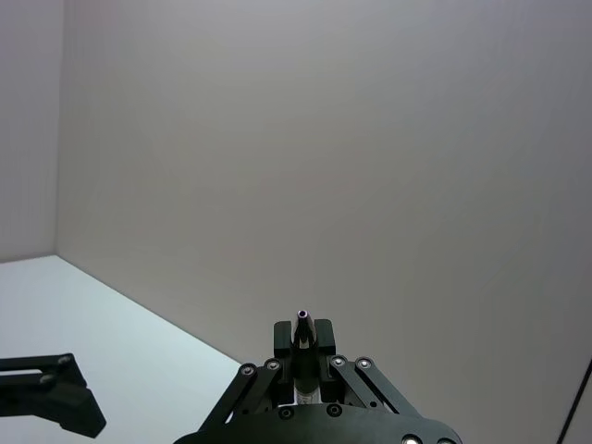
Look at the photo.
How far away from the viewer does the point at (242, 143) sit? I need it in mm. 542 millimeters
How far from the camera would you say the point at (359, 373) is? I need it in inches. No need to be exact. 5 inches
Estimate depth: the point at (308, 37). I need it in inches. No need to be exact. 18 inches
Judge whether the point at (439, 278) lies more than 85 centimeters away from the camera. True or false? False
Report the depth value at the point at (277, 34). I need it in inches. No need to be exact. 19 inches
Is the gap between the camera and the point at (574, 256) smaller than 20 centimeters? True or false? False
